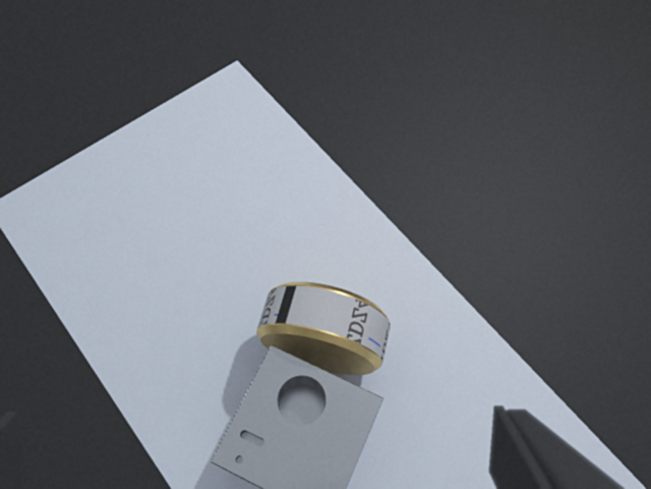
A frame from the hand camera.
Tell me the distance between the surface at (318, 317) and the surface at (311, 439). 2.8 inches.
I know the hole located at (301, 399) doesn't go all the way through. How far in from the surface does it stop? 1.1 inches.
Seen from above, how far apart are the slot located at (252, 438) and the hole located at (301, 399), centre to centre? 1.4 inches.
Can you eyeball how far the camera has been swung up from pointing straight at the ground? 25°.
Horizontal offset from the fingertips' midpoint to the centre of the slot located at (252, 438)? 1.5 inches.
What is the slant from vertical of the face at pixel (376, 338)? 34°.
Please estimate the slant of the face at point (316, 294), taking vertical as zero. 80°.
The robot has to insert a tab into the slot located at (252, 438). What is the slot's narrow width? 0.2 inches.
